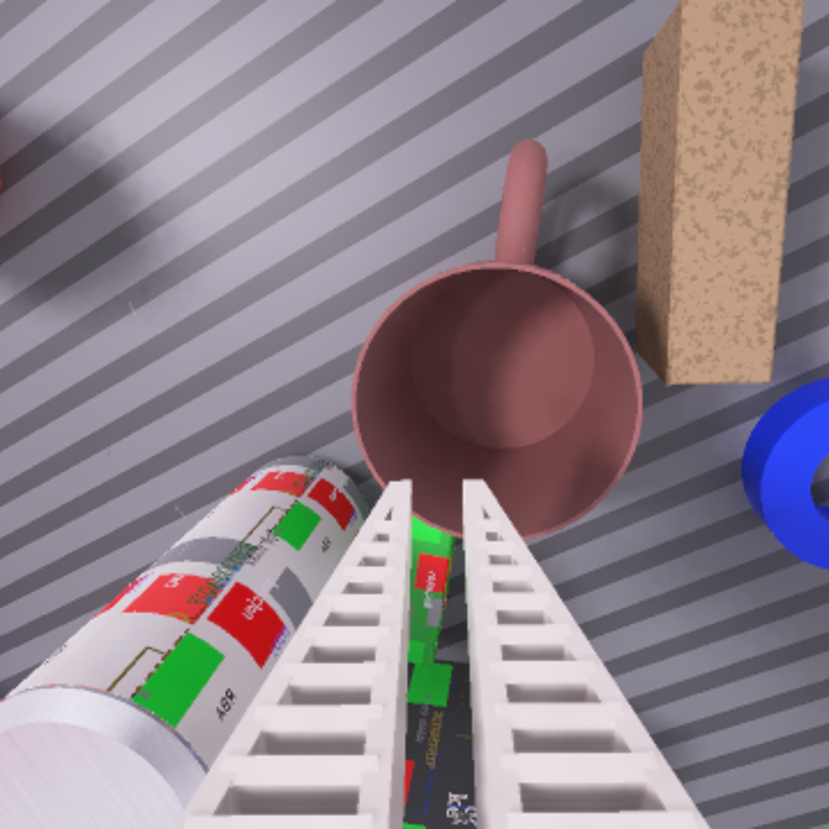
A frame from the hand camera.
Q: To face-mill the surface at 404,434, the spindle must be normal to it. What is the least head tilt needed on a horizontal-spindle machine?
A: 4 degrees
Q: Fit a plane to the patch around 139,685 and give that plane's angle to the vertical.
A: 0 degrees
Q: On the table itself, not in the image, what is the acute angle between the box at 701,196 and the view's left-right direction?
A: 86 degrees
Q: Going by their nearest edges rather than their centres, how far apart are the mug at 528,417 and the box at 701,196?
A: 1 centimetre
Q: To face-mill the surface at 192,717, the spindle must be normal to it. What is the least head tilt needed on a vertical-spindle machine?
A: 90 degrees
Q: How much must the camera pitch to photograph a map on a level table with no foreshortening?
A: 19 degrees
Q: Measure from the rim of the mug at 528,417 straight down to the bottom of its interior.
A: 6 centimetres
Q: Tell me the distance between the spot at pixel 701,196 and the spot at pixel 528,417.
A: 9 centimetres
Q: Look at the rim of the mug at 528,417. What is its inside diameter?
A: 7 centimetres
